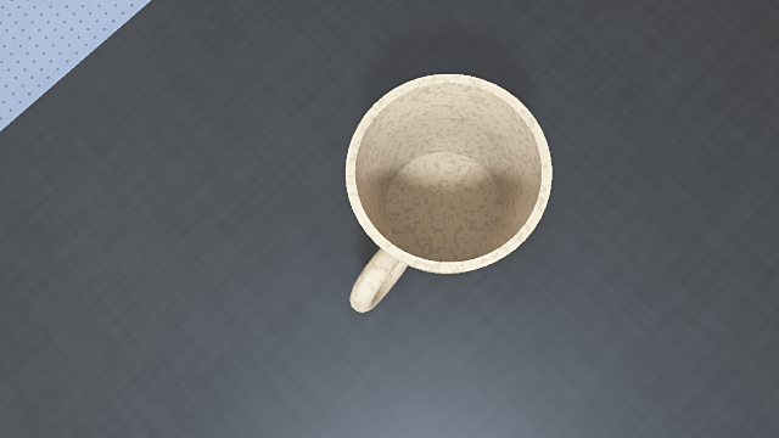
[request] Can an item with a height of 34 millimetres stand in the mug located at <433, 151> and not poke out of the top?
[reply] yes
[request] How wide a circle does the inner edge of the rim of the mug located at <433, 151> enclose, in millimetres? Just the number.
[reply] 75
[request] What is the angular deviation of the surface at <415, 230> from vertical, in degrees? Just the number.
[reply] 90
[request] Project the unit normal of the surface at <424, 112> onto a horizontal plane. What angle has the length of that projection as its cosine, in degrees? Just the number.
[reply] 5
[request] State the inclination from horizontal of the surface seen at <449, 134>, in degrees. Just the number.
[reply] 84
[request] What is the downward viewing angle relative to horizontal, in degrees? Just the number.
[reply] 78
